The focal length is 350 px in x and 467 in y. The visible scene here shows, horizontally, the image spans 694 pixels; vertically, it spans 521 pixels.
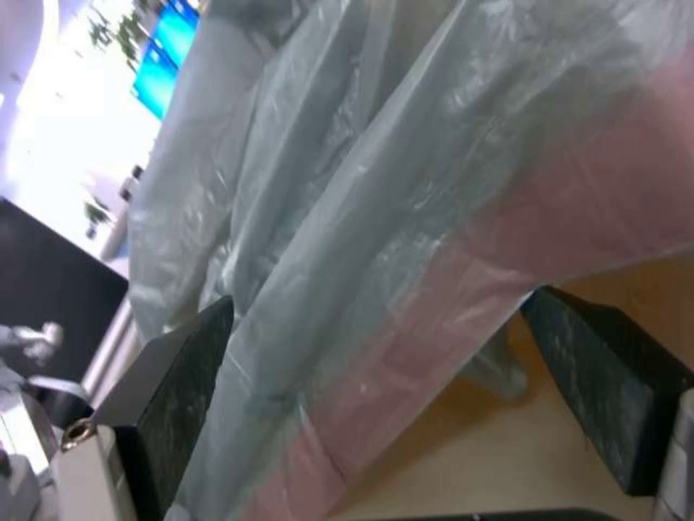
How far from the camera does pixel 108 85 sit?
4.70m

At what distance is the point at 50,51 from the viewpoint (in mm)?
4385

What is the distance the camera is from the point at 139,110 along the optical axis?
490.8 cm

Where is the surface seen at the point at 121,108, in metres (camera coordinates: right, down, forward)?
(-3.112, -1.601, 4.808)

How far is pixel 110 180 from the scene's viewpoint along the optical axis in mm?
4893

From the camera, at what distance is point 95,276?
4862 millimetres

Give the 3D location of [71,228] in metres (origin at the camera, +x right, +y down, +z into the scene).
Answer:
(-3.745, -0.353, 4.747)

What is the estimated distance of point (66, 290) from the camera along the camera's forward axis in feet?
15.33

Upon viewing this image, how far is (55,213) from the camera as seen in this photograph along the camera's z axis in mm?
4646

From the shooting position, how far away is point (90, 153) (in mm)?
4742

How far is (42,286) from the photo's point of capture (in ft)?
14.88
